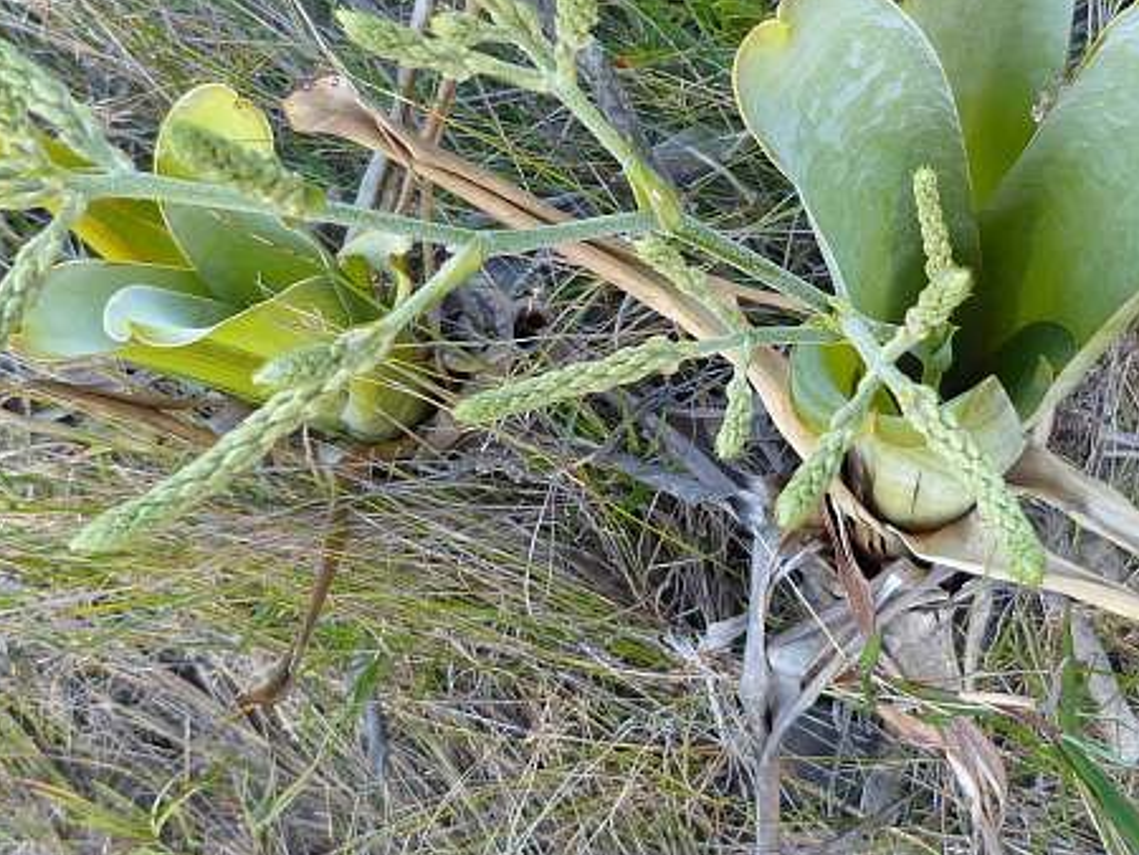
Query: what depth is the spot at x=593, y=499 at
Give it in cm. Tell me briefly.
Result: 140.5cm, roughly.
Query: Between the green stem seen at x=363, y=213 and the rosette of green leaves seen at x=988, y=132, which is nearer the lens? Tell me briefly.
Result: Going with the green stem.
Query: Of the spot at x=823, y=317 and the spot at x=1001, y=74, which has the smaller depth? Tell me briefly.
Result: The spot at x=823, y=317, by the look of it.
